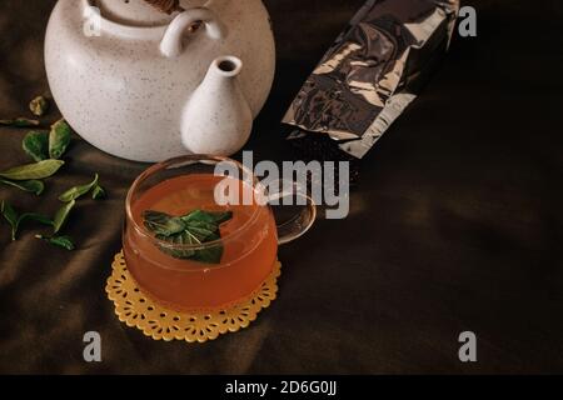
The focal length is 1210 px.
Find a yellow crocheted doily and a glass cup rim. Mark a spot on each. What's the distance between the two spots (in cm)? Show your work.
Yellow crocheted doily: pixel (179, 320), depth ≈ 71.8 cm
Glass cup rim: pixel (179, 164), depth ≈ 72.4 cm
Difference across the image ≈ 9.3 cm
Depth difference = 72.4 − 71.8 = 0.6 cm
Distance = √(difference across the image² + depth difference²) = √(9.3² + 0.6²) = 9.3 cm
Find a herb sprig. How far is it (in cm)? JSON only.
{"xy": [188, 233], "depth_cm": 69.2}
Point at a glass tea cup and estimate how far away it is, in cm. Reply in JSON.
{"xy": [215, 255], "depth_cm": 68.5}
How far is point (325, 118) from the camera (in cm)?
82.5
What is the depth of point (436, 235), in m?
0.772
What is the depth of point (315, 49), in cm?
91.2
